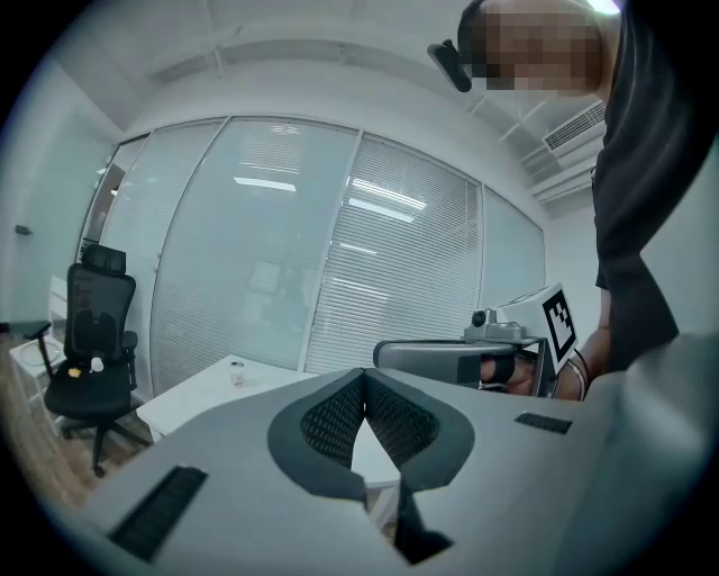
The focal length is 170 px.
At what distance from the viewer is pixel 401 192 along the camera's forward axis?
1.005 meters

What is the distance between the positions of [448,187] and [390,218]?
1.948 ft

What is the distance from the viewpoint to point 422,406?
6.3cm

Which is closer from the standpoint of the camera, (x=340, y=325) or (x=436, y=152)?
(x=340, y=325)

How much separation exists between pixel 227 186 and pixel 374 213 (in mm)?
947

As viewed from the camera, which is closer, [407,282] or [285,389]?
[285,389]

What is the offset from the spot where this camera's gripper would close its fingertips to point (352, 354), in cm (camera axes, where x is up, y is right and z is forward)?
(-31.6, -5.6, 78.1)

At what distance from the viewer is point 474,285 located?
105.9 cm

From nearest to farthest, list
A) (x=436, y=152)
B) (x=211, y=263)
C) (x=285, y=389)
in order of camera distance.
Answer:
(x=285, y=389) < (x=211, y=263) < (x=436, y=152)

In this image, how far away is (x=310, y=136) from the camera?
91.3 centimetres

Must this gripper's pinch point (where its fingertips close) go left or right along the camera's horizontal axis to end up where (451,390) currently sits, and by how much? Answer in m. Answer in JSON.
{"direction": "right", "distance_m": 0.035}

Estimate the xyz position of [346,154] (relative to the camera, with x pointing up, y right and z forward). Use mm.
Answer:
(871, -94, 945)

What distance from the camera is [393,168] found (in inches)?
39.72

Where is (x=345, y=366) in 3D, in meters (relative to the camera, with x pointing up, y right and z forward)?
(-0.431, -0.085, 0.878)

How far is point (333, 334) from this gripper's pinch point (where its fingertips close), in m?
0.812

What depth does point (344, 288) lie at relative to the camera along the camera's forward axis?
90.8 centimetres

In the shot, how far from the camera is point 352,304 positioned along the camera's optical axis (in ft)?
2.986

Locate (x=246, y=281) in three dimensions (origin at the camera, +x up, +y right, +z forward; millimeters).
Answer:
(31, -617, 816)

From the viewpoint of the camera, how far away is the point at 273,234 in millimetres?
853

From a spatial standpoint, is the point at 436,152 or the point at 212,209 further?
the point at 436,152

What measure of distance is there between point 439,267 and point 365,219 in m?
0.548

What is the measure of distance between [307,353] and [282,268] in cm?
47.3

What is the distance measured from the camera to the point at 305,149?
90.2 cm

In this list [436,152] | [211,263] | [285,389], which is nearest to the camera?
[285,389]

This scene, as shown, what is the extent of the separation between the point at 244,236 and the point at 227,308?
41.0 centimetres

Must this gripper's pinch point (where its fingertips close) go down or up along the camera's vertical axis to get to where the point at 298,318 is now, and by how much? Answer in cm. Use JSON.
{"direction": "down", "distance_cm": 11.3}

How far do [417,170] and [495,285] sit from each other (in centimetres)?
102.8
